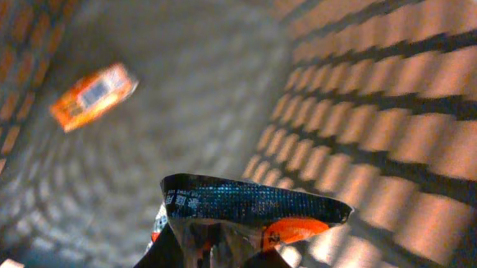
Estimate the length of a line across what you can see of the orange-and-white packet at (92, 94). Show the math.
Real size ≈ 3.6 cm
Opposite edges: (82, 78), (104, 112)
Size in pixels = √((104 − 82)² + (112 − 78)²) = 40 px
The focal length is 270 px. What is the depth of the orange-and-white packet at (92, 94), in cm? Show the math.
Distance from the camera = focal length × real size / size in pixels = 270 × 3.6 / 40 = 24.3 cm
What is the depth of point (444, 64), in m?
0.138
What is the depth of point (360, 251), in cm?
13.8
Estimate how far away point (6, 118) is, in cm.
23.7
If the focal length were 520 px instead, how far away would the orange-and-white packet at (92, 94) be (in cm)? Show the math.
Distance from the camera = focal length × real size / size in pixels = 520 × 3.6 / 40 = 46.8 cm
